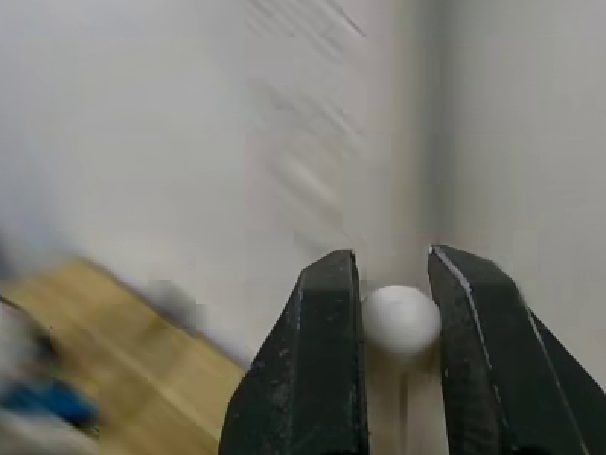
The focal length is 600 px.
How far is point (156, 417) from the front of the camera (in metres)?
0.43

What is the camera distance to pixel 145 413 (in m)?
0.43

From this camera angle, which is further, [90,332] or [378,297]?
[90,332]

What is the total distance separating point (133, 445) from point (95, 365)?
92mm

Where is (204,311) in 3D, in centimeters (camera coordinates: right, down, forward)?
(-8.2, 7.0, 51.1)

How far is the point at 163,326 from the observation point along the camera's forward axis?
1.679 feet

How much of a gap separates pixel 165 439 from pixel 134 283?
19.9 cm

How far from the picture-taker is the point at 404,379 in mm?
90

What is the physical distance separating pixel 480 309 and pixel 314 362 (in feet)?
0.07

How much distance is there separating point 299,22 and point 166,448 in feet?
0.99

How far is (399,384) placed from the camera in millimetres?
90

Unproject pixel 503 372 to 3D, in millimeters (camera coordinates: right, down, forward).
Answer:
(22, 16, 65)

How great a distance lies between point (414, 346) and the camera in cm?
8.6

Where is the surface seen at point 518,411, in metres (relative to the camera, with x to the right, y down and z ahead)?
(0.023, 0.019, 0.062)

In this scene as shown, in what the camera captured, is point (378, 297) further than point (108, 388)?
No

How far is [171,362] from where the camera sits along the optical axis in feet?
1.56

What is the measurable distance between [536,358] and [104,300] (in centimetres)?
53.1

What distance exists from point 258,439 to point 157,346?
0.45 metres

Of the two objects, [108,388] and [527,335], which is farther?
[108,388]

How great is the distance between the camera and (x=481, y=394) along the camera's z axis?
68 mm

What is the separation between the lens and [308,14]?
21.9 cm
